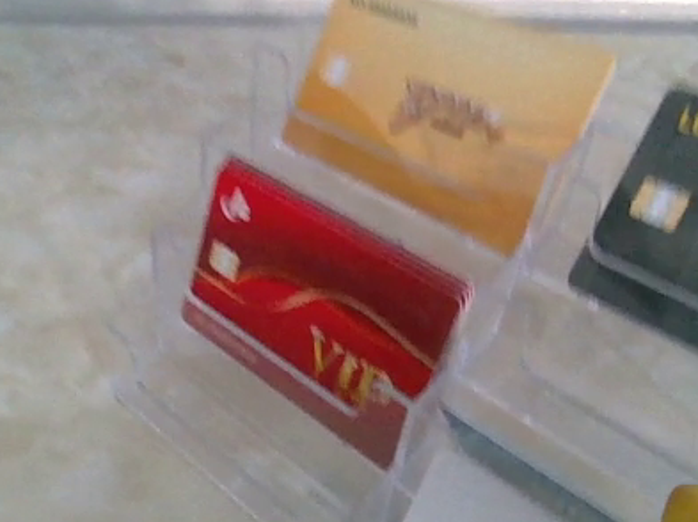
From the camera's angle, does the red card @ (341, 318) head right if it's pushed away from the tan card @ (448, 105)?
no

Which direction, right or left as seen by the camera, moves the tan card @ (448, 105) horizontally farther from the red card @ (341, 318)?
right

